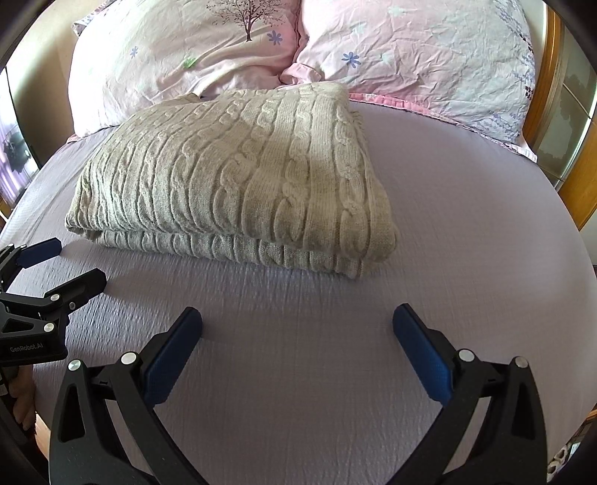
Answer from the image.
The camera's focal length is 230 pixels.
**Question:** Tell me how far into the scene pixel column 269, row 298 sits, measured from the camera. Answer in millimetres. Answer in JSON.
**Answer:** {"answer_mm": 128}

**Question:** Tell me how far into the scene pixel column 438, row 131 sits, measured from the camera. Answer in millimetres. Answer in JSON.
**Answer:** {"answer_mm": 242}

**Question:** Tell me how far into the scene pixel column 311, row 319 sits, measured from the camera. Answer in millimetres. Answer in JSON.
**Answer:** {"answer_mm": 121}

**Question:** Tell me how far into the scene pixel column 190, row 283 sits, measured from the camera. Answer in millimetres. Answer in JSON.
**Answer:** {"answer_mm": 130}

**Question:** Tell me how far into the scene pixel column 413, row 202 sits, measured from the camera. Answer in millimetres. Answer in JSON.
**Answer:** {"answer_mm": 171}

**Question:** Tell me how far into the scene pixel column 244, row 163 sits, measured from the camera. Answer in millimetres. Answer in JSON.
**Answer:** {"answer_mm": 102}

